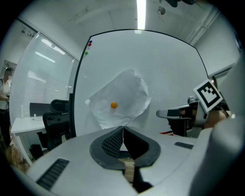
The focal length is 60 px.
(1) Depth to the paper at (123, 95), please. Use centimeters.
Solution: 26.5 centimeters
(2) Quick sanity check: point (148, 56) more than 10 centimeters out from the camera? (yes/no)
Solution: yes
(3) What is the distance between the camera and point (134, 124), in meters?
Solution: 0.252 meters
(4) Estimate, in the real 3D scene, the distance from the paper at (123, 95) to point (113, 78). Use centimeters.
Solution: 10.4 centimeters
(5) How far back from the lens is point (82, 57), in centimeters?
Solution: 32.2 centimeters
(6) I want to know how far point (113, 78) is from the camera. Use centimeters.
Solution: 28.3 centimeters
